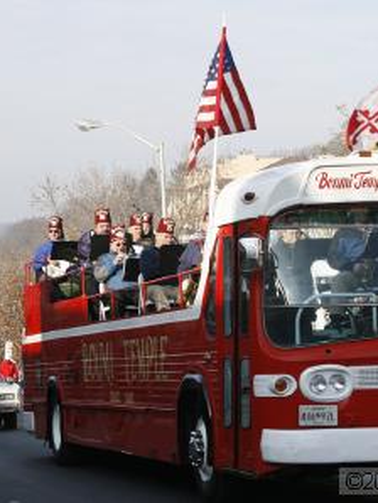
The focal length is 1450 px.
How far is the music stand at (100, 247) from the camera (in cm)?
1826.6
